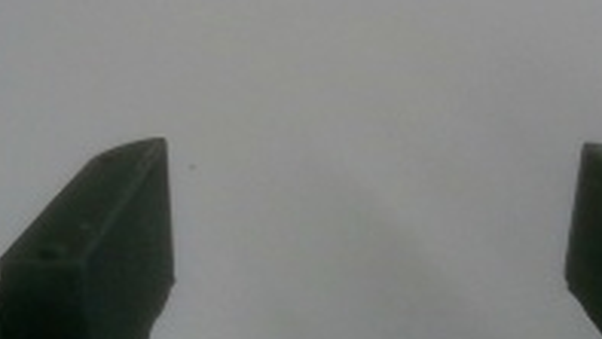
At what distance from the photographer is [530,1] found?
9.75 inches

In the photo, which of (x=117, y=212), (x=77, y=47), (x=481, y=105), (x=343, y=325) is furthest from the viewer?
(x=77, y=47)

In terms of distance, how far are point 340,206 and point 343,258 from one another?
17 mm

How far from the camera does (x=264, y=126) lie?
226 mm

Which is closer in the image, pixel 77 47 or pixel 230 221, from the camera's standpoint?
pixel 230 221

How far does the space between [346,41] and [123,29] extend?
8.5cm

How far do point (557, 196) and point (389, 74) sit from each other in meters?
0.070

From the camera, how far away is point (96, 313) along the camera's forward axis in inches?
2.80

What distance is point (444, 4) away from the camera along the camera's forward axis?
249 millimetres

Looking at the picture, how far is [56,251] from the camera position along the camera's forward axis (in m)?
0.070

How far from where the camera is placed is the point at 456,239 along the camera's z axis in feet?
0.663

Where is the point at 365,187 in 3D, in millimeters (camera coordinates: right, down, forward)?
(20, 6, 213)

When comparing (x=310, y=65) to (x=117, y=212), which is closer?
(x=117, y=212)

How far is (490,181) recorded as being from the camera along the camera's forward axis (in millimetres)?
211

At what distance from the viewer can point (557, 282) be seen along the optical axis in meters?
0.194

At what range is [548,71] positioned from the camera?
23.1 cm

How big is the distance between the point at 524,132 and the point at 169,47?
0.426 feet

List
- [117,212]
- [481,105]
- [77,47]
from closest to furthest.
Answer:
[117,212] → [481,105] → [77,47]

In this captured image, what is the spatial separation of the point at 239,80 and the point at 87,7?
0.238 feet

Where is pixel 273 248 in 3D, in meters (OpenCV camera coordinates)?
(-0.008, 0.024, 0.204)

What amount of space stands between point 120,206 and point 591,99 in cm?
19.1

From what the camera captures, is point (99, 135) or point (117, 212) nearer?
point (117, 212)

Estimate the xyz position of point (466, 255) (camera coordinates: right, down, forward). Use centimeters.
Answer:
(4.9, 2.5, 20.0)
